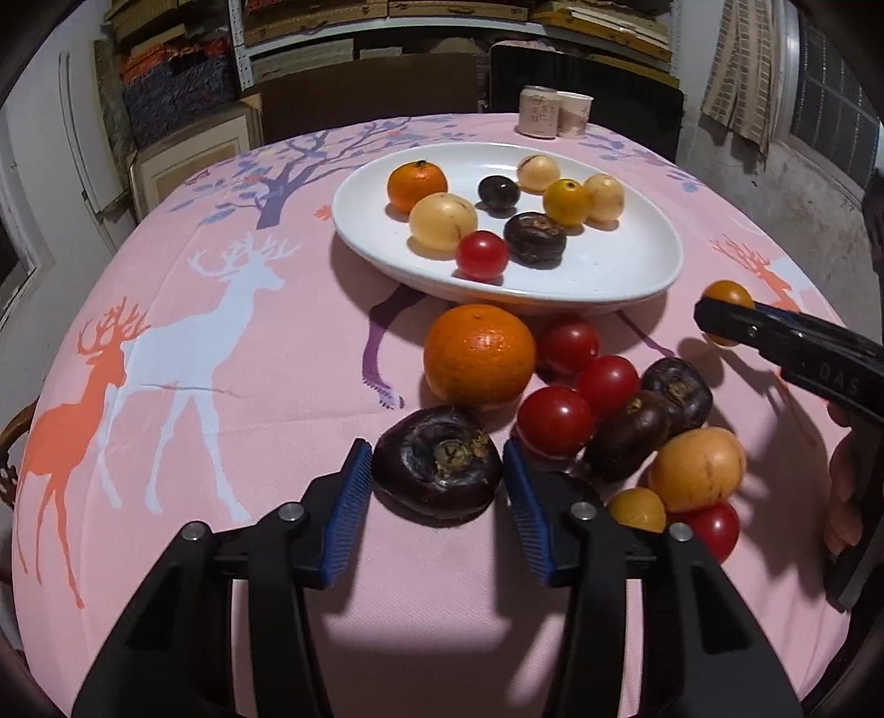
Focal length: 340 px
For my depth test, please say which of the white plate near 618,268 and the dark fruit near 437,462 is the farther object.
A. the white plate B. the dark fruit
Answer: A. the white plate
the small orange fruit near 480,352, width
A. 2 in B. 3 in
Answer: A. 2 in
How far away does the small orange fruit near 480,352 sit from the point where this was shot?
A. 5 in B. 10 in C. 22 in
Answer: A. 5 in
